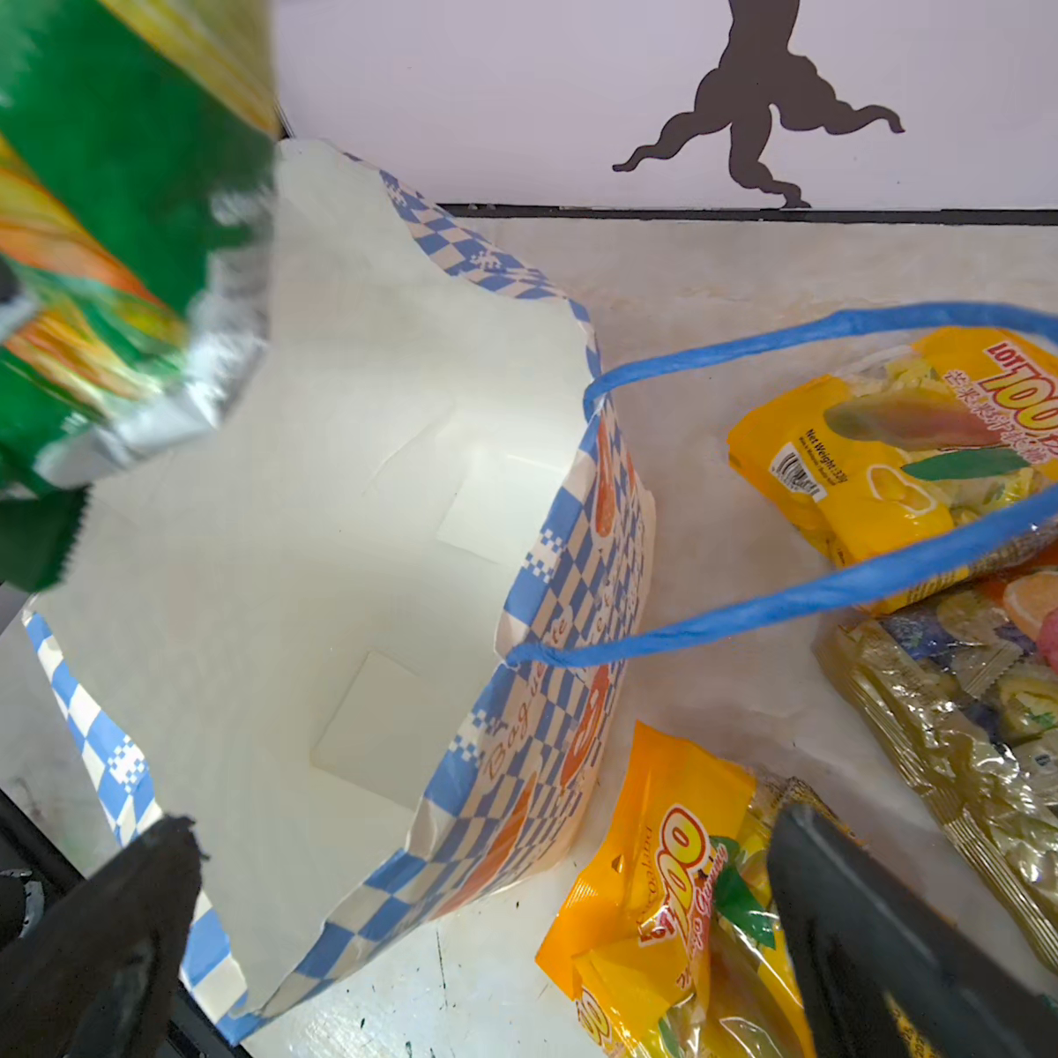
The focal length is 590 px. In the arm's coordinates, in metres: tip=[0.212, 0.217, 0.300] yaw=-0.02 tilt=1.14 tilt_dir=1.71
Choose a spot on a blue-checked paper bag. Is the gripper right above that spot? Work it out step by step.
Blue-checked paper bag: pixel (497, 813)
Going straight down, the gripper lands at: (643, 929)
Error right in the picture ≈ -0.020 m
Error up in the picture ≈ 0.020 m
Picture right, in the arm's axes = (cos(yaw), sin(yaw)) = (cos(-0.02), sin(-0.02)) = (1.000, -0.020)
Picture up, in the arm's axes = (-sin(yaw), cos(yaw)) = (0.020, 1.000)
Move = error right × picture right + error up × picture up = -0.020 × (1.000, -0.020) + 0.020 × (0.020, 1.000) = (-0.020, 0.020) m
New position = tip + move = (0.212, 0.217) + (-0.020, 0.020) = (0.192, 0.237) m
Distance to move = √((-0.020)² + 0.020²) = 0.028 m
Lined up (within 0.02 m)? 0.028 ≥ 0.02, so no
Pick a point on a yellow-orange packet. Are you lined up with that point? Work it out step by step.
Yellow-orange packet: pixel (885, 453)
Going straight down, the gripper lands at: (643, 929)
Error right in the picture ≈ 0.169 m
Error up in the picture ≈ 0.198 m
Picture right, in the arm's axes = (cos(yaw), sin(yaw)) = (cos(-0.02), sin(-0.02)) = (1.000, -0.020)
Picture up, in the arm's axes = (-sin(yaw), cos(yaw)) = (0.020, 1.000)
Move = error right × picture right + error up × picture up = 0.169 × (1.000, -0.020) + 0.198 × (0.020, 1.000) = (0.173, 0.195) m
New position = tip + move = (0.212, 0.217) + (0.173, 0.195) = (0.385, 0.412) m
Distance to move = √(0.173² + 0.195²) = 0.261 m
Lined up (within 0.02 m)? 0.261 ≥ 0.02, so no
